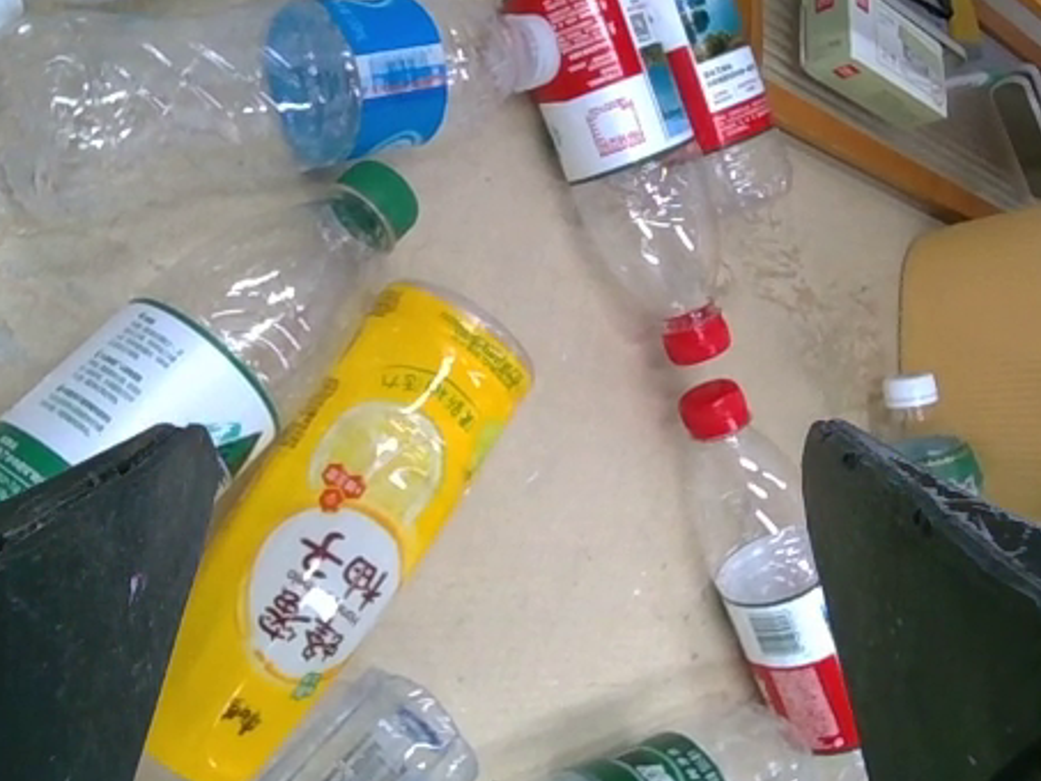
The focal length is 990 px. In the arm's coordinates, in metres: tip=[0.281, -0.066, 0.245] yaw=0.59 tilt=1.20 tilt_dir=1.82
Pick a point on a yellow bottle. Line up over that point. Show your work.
Yellow bottle: at (341, 508)
Spot straight below the gripper: (56, 477)
Error right in the image ≈ 0.070 m
Error up in the image ≈ -0.009 m
Image right, in the arm's axes = (cos(yaw), sin(yaw)) = (cos(0.59), sin(0.59)) = (0.831, 0.556)
Image up, in the arm's axes = (-sin(yaw), cos(yaw)) = (-0.556, 0.831)
Move = error right × image right + error up × image up = 0.070 × (0.831, 0.556) + (-0.009) × (-0.556, 0.831) = (0.063, 0.031) m
Target = tip + move = (0.281, -0.066) + (0.063, 0.031) = (0.344, -0.035) m
Distance to move = √(0.063² + 0.031²) = 0.070 m
Lined up already (within 0.02 m)? 0.070 ≥ 0.02, so no
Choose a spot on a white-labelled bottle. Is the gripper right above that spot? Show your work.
White-labelled bottle: at (745, 504)
Spot straight below the gripper: (56, 477)
Error right in the image ≈ 0.301 m
Error up in the image ≈ -0.005 m
Image right, in the arm's axes = (cos(yaw), sin(yaw)) = (cos(0.59), sin(0.59)) = (0.831, 0.556)
Image up, in the arm's axes = (-sin(yaw), cos(yaw)) = (-0.556, 0.831)
Move = error right × image right + error up × image up = 0.301 × (0.831, 0.556) + (-0.005) × (-0.556, 0.831) = (0.253, 0.163) m
Target = tip + move = (0.281, -0.066) + (0.253, 0.163) = (0.534, 0.097) m
Distance to move = √(0.253² + 0.163²) = 0.301 m
Lined up (within 0.02 m)? 0.301 ≥ 0.02, so no
